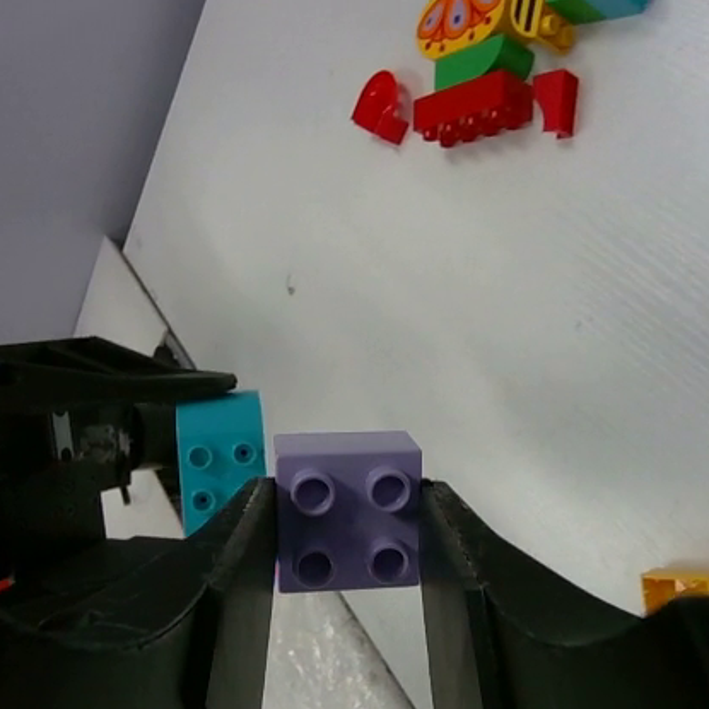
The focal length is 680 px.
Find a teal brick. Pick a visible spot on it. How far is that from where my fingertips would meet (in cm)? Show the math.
Where the fingertips would meet: pixel (348, 491), depth: about 14.9 cm
Teal brick: pixel (219, 433), depth: about 25.0 cm
Ahead = object depth - fingertip depth = 25.0 - 14.9 = 10.1 cm
Right of the fingertips: about -4.8 cm
Down from the fingertips: about -0.7 cm
Total distance = sqrt(ahead^2 + right^2 + down^2) = sqrt(10.1^2 + (-4.8)^2 + (-0.7)^2) = 11.2 cm
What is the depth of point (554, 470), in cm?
36.9
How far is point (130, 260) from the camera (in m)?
0.742
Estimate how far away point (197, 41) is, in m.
0.642
